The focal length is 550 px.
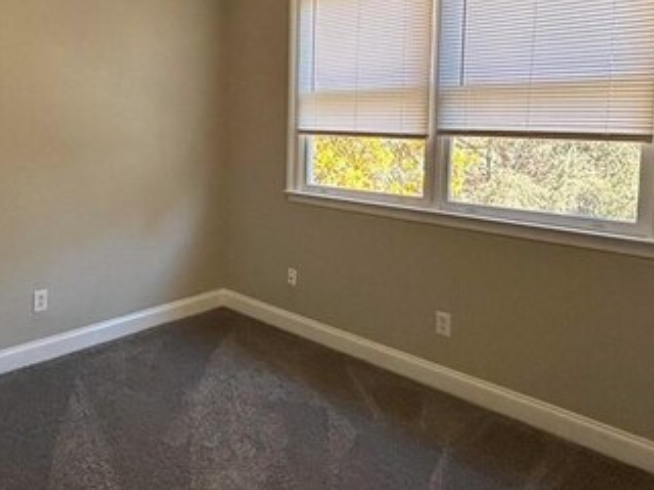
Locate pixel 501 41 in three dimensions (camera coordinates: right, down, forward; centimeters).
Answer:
(80, -97, 269)

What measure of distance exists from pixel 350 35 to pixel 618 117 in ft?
4.74

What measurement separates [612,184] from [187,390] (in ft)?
7.17

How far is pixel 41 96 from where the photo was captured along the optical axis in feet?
9.05

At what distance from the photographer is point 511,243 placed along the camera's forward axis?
2.84 metres

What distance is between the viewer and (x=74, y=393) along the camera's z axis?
9.03ft

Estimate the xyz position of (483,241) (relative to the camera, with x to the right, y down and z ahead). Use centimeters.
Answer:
(73, -4, 292)

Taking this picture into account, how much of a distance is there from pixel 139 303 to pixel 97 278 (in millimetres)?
383

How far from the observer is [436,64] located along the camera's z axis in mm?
2894

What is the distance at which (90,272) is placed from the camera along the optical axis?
3.22 m

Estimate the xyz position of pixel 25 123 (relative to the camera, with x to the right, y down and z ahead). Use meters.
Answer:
(-1.65, -0.66, 2.72)

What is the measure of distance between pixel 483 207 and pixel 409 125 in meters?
0.57

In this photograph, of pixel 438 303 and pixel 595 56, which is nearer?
pixel 595 56

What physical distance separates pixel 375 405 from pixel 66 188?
204cm

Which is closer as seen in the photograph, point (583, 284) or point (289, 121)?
point (583, 284)

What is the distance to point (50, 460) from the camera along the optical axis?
2242mm

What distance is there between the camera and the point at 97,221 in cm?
320

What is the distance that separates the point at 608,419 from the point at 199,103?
9.21 ft

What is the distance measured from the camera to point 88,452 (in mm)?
2324

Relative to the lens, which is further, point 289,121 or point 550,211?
point 289,121

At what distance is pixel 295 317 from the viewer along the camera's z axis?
3747mm
